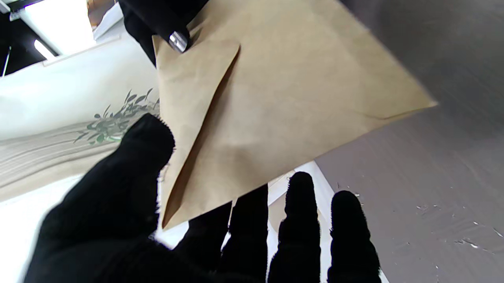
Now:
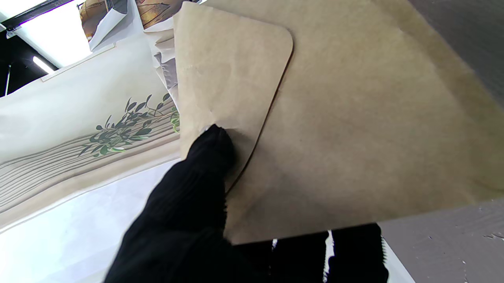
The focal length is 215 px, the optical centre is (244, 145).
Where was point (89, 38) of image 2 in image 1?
[93, 28]
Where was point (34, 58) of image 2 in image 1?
[35, 42]
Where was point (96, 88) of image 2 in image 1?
[98, 77]
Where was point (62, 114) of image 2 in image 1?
[61, 100]
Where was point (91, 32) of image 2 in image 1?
[96, 21]
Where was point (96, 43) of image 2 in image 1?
[100, 33]
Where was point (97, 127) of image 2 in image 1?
[96, 115]
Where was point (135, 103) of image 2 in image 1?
[135, 95]
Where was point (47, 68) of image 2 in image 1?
[47, 54]
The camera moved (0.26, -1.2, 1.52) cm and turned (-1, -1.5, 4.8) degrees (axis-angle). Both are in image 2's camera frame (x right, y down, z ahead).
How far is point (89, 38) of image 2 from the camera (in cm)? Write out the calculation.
Same point in image 1: (93, 28)
Lens distortion: small
Corrected for the turn = (93, 28) rotated by (1, 1.5, -4.8) degrees = (91, 38)
Parallax in x = 91 - 89 = 2 px, too small to triangulate
Depth ~ 225.3 cm
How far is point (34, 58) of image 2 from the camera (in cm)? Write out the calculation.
Same point in image 1: (35, 42)
Lens distortion: small
Corrected for the turn = (35, 42) rotated by (1, 1.5, -4.8) degrees = (36, 57)
Parallax in x = 36 - 34 = 2 px, too small to triangulate
Depth ~ 269.7 cm
